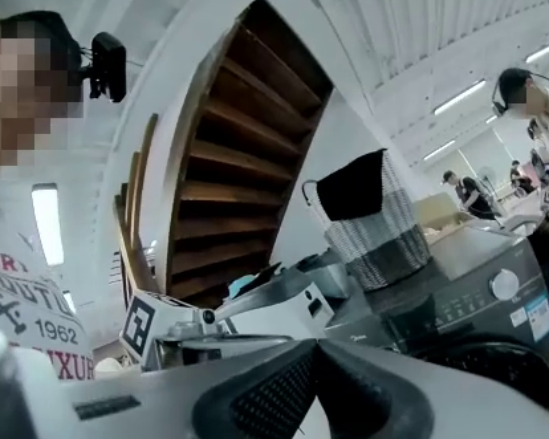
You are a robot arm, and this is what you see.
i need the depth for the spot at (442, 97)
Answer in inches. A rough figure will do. Maybe 97 inches.
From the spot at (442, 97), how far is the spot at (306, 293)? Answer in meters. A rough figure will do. approx 4.02 meters
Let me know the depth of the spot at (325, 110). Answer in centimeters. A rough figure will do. Depth: 188 centimeters.
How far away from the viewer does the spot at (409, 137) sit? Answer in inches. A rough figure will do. I'd estimate 133 inches.
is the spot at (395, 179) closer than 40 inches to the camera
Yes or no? Yes.
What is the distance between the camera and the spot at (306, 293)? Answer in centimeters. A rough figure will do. 93 centimeters or so.
